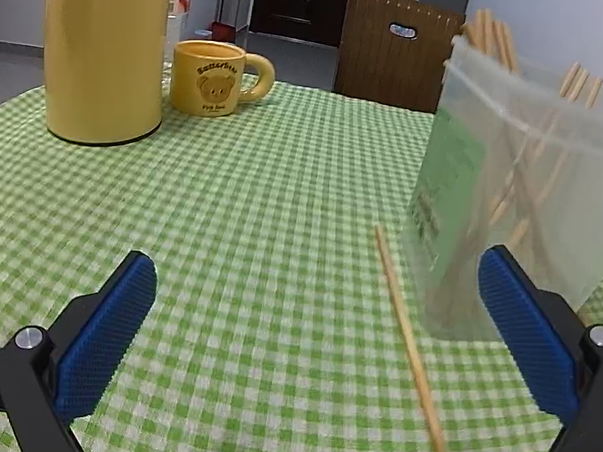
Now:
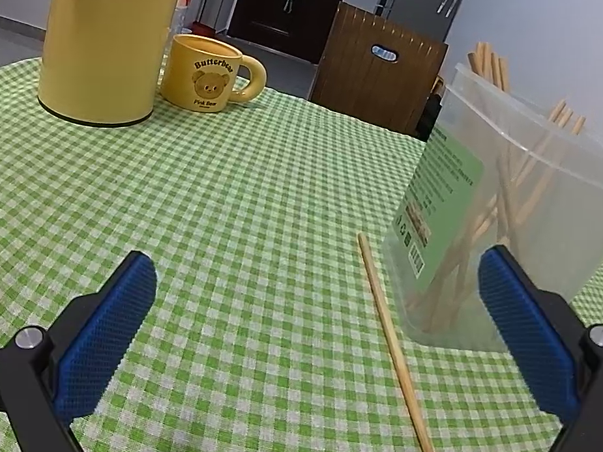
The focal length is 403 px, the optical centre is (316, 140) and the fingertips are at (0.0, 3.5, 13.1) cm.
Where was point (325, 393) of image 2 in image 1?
[334, 400]
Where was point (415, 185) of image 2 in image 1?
[424, 171]
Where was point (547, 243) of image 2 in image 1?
[571, 220]
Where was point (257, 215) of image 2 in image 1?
[267, 218]
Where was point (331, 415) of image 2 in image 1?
[340, 423]
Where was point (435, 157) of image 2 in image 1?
[440, 141]
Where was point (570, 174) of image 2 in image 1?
[583, 147]
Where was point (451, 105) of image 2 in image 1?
[451, 84]
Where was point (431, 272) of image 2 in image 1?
[444, 264]
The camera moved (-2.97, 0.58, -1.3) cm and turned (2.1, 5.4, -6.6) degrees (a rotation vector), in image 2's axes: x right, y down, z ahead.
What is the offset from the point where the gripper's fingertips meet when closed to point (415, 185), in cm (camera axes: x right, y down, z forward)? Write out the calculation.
In image 1: (424, 171)
Lens distortion: small
Corrected for the turn = (424, 171) rotated by (-2.1, -5.4, 6.6) degrees = (380, 195)
Parallax in x = 380 - 415 = -35 px
Pixels from centre = 380 - 316 = 64 px
Depth = (focal length × move right - pixels from centre × move ahead) / parallax = (403 × (-2.97) - 64 × (-1.3)) / (-35) = (-1196.91 - (-83.2)) / (-35) = -1113.71 / (-35) = 31.8 cm
Right of the camera ≈ 8.0 cm
Down from the camera ≈ 3.6 cm
Offset = (right, down, depth) - fingertips = (8.0, 3.6, 31.8) - (0.0, 3.5, 13.1) = (8.0, 0.1, 18.7) cm
Between the fingers? no
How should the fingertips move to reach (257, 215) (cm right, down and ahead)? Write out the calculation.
In image 1: (267, 218)
Lens distortion: small
Corrected for the turn = (267, 218) rotated by (-2.1, -5.4, 6.6) degrees = (218, 226)
Parallax in x = 218 - 257 = -39 px
Pixels from centre = 218 - 316 = -98 px
Depth = (focal length × move right - pixels from centre × move ahead) / parallax = (403 × (-2.97) - (-98) × (-1.3)) / (-39) = (-1196.91 - 127.4) / (-39) = -1324.31 / (-39) = 34.0 cm
Right of the camera ≈ -5.1 cm
Down from the camera ≈ 6.5 cm
Offset = (right, down, depth) - fingertips = (-5.1, 6.5, 34.0) - (0.0, 3.5, 13.1) = (-5.1, 3.0, 20.9) cm
Between the fingers? no
